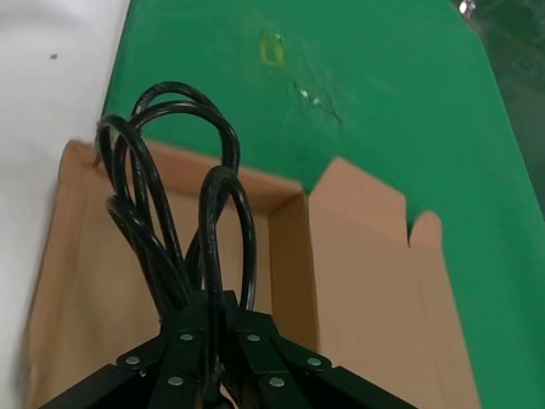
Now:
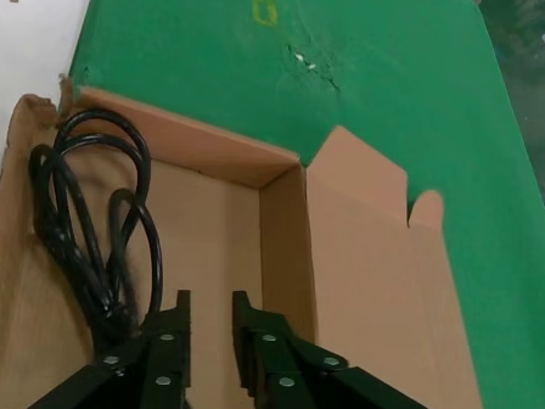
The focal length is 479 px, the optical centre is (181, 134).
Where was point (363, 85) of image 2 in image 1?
[364, 116]
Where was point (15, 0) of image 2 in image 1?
[54, 56]
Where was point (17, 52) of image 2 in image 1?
[57, 102]
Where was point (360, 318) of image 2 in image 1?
[360, 328]
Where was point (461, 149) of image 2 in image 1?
[461, 172]
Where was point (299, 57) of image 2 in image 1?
[304, 93]
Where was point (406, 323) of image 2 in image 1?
[406, 334]
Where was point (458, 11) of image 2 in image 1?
[457, 41]
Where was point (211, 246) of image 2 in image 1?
[226, 266]
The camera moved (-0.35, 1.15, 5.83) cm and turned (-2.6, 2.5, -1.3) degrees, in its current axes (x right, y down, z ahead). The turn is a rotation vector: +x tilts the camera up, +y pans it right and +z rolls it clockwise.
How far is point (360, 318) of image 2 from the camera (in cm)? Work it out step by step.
Same point in image 1: (360, 328)
Lens distortion: small
Corrected for the turn = (360, 328) rotated by (2.6, -2.5, 1.3) degrees = (330, 304)
Disparity in x = 330 − 360 = -30 px
Pixels from centre = 330 − 181 = 149 px
Depth = (focal length × move right − pixels from centre × move ahead) ÷ disparity = (479 × (-0.35) − 149 × 5.83) ÷ (-30) = (-167.65 − 868.67) ÷ (-30) = -1036.32 ÷ (-30) = 34.5 cm
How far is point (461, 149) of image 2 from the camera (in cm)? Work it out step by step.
Same point in image 1: (461, 172)
Lens distortion: small
Corrected for the turn = (461, 172) rotated by (2.6, -2.5, 1.3) degrees = (432, 155)
Disparity in x = 432 − 461 = -29 px
Pixels from centre = 432 − 181 = 251 px
Depth = (focal length × move right − pixels from centre × move ahead) ÷ disparity = (479 × (-0.35) − 251 × 5.83) ÷ (-29) = (-167.65 − 1463.33) ÷ (-29) = -1630.98 ÷ (-29) = 56.2 cm
